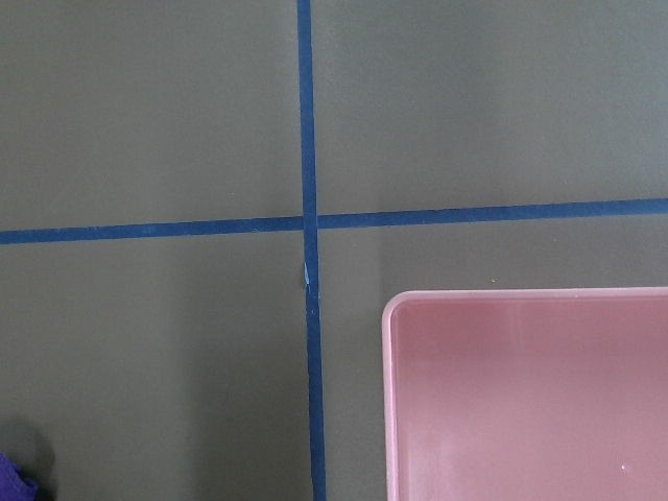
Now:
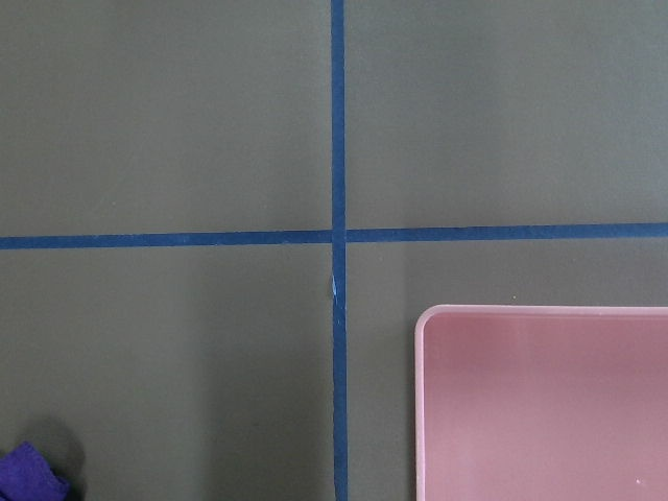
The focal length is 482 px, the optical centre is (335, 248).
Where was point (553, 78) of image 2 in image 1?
[530, 51]
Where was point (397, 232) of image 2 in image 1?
[370, 216]
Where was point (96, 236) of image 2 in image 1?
[58, 229]
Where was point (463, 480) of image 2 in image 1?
[444, 470]
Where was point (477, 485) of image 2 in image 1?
[458, 475]
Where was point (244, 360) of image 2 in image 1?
[216, 354]
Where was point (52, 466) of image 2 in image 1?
[19, 467]
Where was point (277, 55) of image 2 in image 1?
[240, 34]
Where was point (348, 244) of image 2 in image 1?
[320, 231]
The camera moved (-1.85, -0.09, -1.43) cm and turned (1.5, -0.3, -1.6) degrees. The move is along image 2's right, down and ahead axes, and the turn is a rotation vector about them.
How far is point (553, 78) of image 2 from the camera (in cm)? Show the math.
Same point in image 1: (530, 51)
Lens distortion: small
Corrected for the turn = (530, 51) rotated by (-1.5, 0.3, 1.6) degrees = (536, 71)
Parallax in x = 536 - 553 = -17 px
Pixels from centre = 536 - 335 = 201 px
Depth = (focal length · move right - pixels from centre · move ahead) / parallax = (482 · (-1.85) - 201 · (-1.43)) / (-17) = (-891.7 - (-287.43)) / (-17) = -604.27 / (-17) = 35.5 cm
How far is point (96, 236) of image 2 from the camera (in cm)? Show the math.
Same point in image 1: (58, 229)
Lens distortion: small
Corrected for the turn = (58, 229) rotated by (-1.5, 0.3, 1.6) degrees = (62, 234)
Parallax in x = 62 - 96 = -34 px
Pixels from centre = 62 - 335 = -273 px
Depth = (focal length · move right - pixels from centre · move ahead) / parallax = (482 · (-1.85) - (-273) · (-1.43)) / (-34) = (-891.7 - 390.39) / (-34) = -1282.09 / (-34) = 37.7 cm
